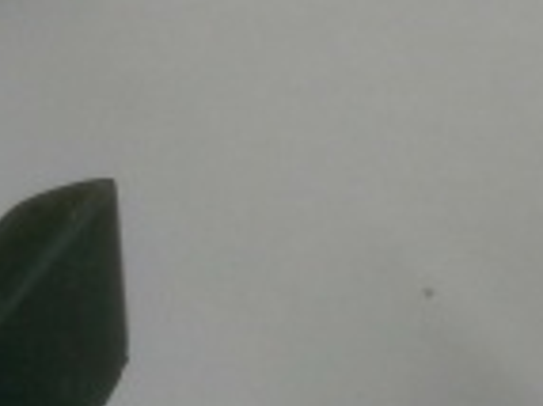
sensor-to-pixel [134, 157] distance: 26.5 cm
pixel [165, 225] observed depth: 24.6 cm
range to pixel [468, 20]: 27.7 cm
